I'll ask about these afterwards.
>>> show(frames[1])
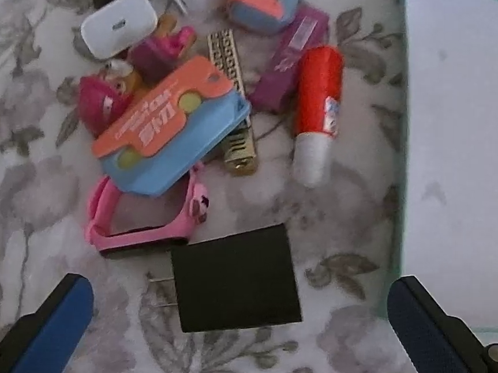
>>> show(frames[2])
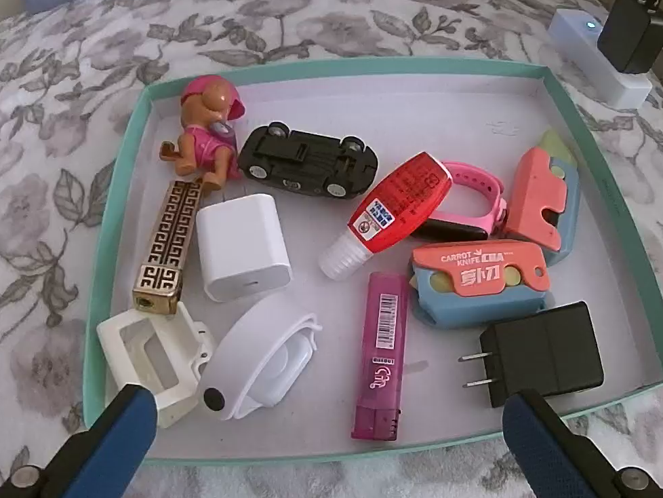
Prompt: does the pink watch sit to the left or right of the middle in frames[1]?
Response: left

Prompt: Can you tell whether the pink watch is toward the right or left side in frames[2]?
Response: right

